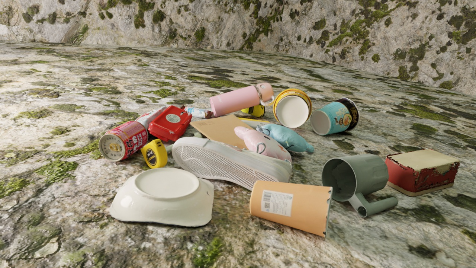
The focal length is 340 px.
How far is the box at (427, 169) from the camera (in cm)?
75.4
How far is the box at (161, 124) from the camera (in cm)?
88.7
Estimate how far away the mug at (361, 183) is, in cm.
65.5
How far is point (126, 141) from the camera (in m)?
0.691
